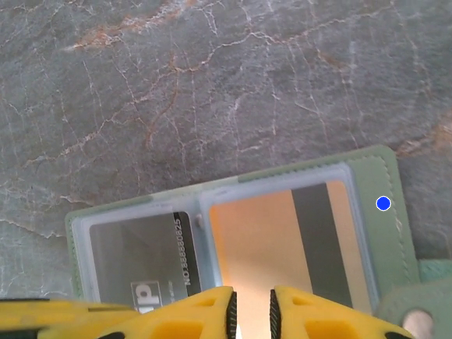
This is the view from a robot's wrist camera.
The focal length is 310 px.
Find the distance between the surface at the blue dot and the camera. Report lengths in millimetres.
108
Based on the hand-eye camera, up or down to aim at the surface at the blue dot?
up
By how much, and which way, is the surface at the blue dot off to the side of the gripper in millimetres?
46 to the right
